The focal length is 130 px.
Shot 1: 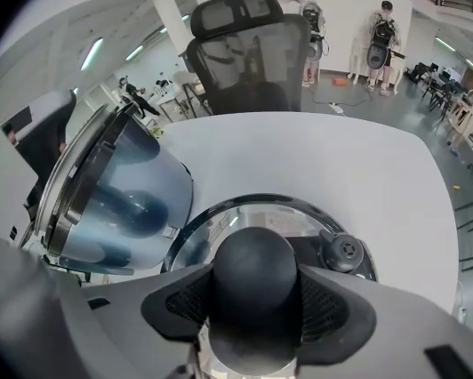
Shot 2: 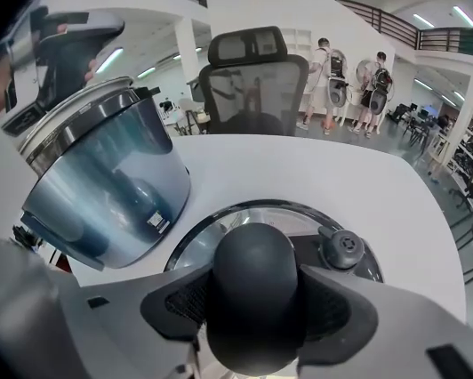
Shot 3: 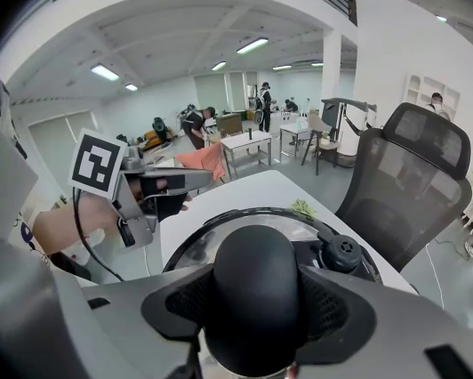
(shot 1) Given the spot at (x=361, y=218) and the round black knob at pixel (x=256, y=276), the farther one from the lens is the spot at (x=361, y=218).
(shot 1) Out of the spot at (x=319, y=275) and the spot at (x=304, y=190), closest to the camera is the spot at (x=319, y=275).
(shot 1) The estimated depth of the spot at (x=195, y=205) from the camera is 10.0 inches.
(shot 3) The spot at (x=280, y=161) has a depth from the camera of 89.7 inches.
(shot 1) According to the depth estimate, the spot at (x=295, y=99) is 19.2 inches from the camera.
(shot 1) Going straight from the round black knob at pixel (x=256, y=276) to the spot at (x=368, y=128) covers 14.8 inches.
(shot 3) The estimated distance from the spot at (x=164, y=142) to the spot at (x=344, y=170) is 190.7 inches.
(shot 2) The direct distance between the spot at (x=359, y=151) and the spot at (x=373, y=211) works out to 7.8 inches.
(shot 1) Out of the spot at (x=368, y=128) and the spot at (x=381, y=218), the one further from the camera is the spot at (x=368, y=128).
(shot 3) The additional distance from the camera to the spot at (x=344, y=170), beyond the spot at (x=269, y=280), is 66.2 inches.
